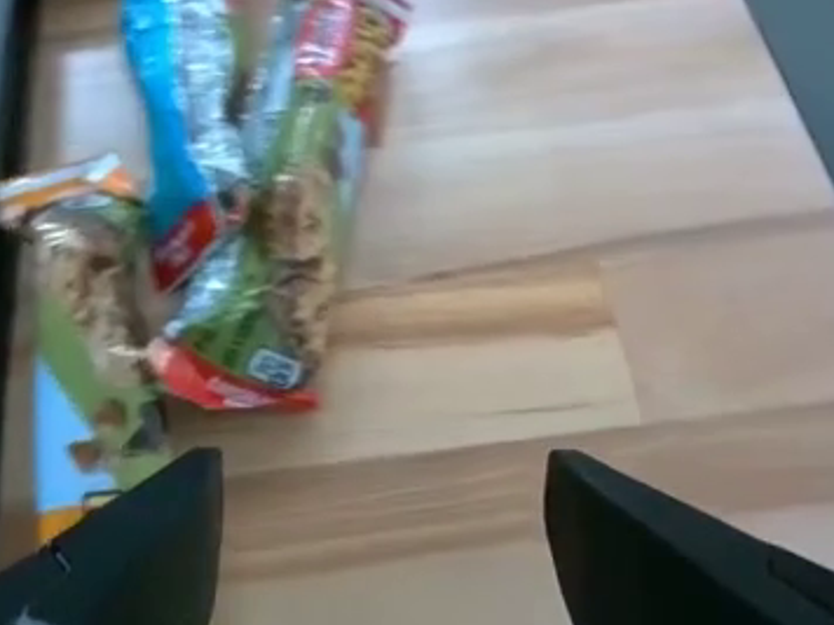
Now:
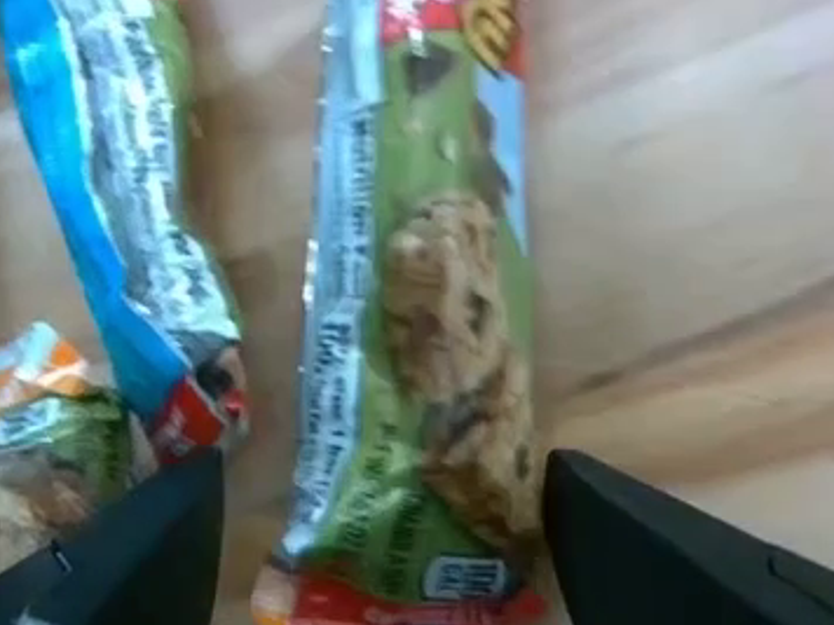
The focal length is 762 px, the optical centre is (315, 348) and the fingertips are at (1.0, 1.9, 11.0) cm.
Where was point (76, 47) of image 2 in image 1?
[179, 14]
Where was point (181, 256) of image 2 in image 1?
[224, 131]
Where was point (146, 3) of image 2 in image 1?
[223, 7]
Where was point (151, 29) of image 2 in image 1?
[226, 20]
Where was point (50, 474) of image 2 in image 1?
[100, 231]
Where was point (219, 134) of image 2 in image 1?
[245, 87]
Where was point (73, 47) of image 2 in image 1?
[177, 13]
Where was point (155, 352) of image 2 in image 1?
[191, 179]
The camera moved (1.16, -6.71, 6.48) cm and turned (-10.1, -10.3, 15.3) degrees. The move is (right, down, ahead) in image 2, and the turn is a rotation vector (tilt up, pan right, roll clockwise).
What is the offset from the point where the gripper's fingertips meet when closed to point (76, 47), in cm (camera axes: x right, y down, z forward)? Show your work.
Match in image 1: (179, 14)
Lens distortion: small
Corrected for the turn = (179, 14) rotated by (10.1, 10.3, -15.3) degrees = (203, -113)
Parallax in y = -113 - 47 = -160 px
Pixels from centre = -113 - 348 = -461 px
Depth = (focal length · move down - pixels from centre · move ahead) / parallax = (762 · (-6.71) - (-461) · 6.48) / (-160) = (-5113.02 - (-2987.28)) / (-160) = -2125.74 / (-160) = 13.3 cm
Right of the camera = (x - centre x) · depth / focal length = (76 - 315) · 13.3 / 762 = -4.2 cm
Down from the camera = (y - centre y) · depth / focal length = (47 - 348) · 13.3 / 762 = -5.3 cm
Offset = (right, down, depth) - fingertips = (-4.2, -5.3, 13.3) - (1.0, 1.9, 11.0) = (-5.2, -7.2, 2.3) cm
Would the fingertips close on that exact spot? no
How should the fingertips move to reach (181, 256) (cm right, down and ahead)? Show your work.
Match in image 1: (224, 131)
Lens distortion: small
Corrected for the turn = (224, 131) rotated by (10.1, 10.3, -15.3) degrees = (283, -3)
Parallax in y = -3 - 256 = -259 px
Pixels from centre = -3 - 348 = -351 px
Depth = (focal length · move down - pixels from centre · move ahead) / parallax = (762 · (-6.71) - (-351) · 6.48) / (-259) = (-5113.02 - (-2274.48)) / (-259) = -2838.54 / (-259) = 11.0 cm
Right of the camera = (x - centre x) · depth / focal length = (181 - 315) · 11.0 / 762 = -1.9 cm
Down from the camera = (y - centre y) · depth / focal length = (256 - 348) · 11.0 / 762 = -1.3 cm
Offset = (right, down, depth) - fingertips = (-1.9, -1.3, 11.0) - (1.0, 1.9, 11.0) = (-2.9, -3.2, 0.0) cm
Would the fingertips close on that exact spot? no
